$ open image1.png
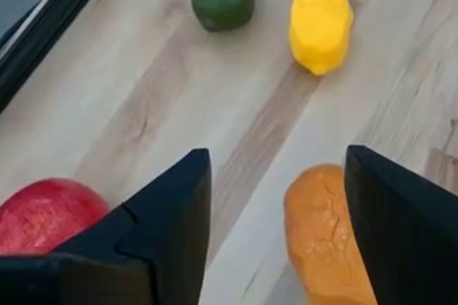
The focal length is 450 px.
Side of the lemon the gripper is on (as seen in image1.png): left
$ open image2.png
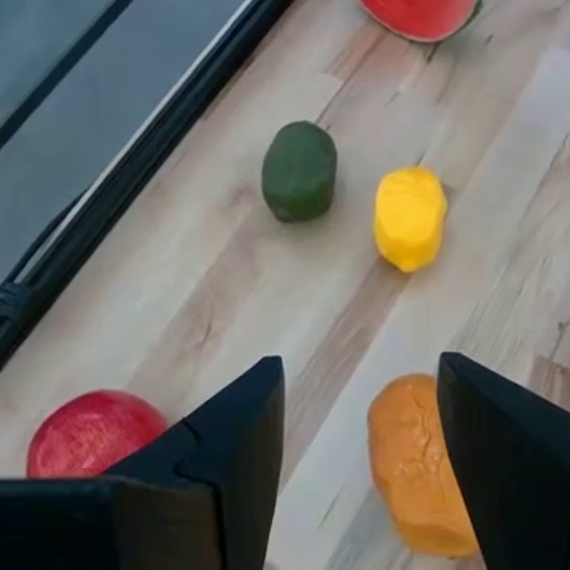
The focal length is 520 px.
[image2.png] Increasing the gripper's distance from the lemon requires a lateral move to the left.
